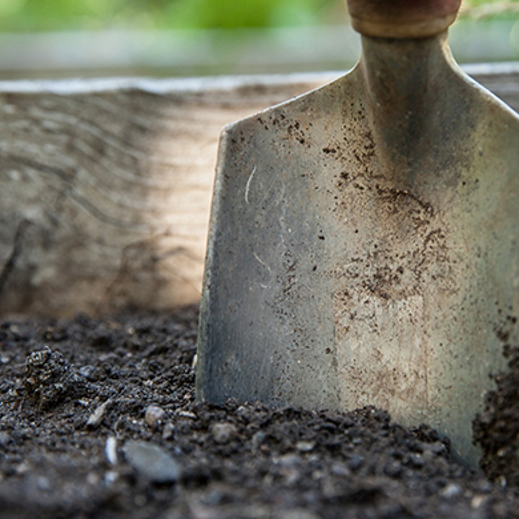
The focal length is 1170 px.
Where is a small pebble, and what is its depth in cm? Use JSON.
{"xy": [152, 462], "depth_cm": 27.3}
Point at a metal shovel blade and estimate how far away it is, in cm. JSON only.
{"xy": [385, 252], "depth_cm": 31.7}
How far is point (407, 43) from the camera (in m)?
0.294
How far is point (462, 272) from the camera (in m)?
0.302
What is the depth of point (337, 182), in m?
0.321
